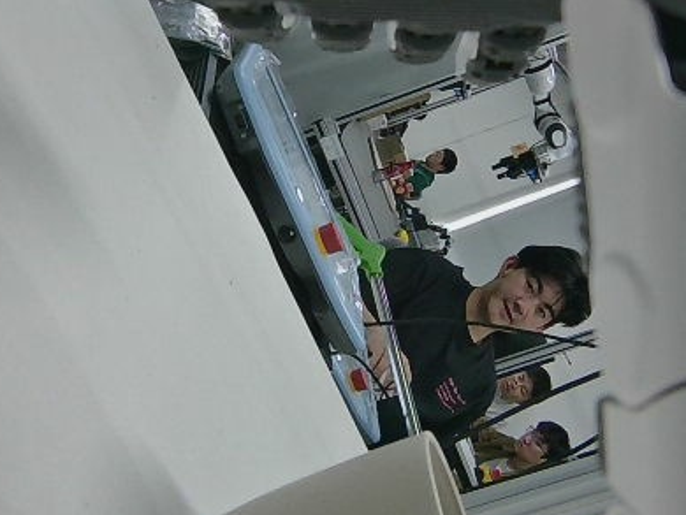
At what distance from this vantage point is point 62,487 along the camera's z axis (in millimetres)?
252

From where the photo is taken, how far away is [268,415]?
0.485 m

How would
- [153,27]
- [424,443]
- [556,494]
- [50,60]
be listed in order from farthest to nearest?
1. [556,494]
2. [153,27]
3. [50,60]
4. [424,443]

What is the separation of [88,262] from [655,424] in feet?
0.858

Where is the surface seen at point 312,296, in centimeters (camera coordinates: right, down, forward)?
(-2.9, 3.6, 75.9)

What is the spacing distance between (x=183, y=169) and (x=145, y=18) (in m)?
0.104

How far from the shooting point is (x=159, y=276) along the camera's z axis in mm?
385

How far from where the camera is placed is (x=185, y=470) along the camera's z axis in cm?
34.5

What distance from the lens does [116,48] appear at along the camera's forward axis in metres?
0.432

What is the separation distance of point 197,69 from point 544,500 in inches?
20.21

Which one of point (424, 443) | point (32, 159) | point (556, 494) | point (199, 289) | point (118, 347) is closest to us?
point (424, 443)

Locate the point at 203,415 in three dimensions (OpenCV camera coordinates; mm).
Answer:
(-65, 74, 385)

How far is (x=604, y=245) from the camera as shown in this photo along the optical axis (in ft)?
0.291

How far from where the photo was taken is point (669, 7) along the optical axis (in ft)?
0.236

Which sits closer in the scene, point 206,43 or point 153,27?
point 153,27

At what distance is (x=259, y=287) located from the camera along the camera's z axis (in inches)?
22.18

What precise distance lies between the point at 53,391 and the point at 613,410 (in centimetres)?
20.9

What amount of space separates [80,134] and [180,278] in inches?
3.75

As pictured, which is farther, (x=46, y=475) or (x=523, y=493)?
(x=523, y=493)

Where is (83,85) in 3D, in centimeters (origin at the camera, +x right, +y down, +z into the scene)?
(-11.9, -7.9, 37.1)

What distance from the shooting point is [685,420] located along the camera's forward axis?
91 millimetres

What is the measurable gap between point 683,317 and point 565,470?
73.8 centimetres
